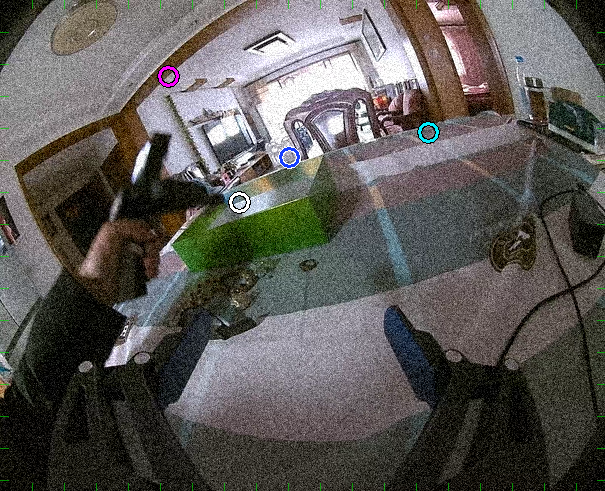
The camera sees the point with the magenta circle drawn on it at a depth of 213.5cm.
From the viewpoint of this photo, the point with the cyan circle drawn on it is 56.4cm away.
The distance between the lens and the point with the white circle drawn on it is 53.1cm.
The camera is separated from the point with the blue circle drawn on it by 484.1cm.
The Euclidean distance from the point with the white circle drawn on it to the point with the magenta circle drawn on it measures 315.6cm.
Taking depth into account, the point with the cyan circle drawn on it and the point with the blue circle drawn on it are 459.9cm apart.
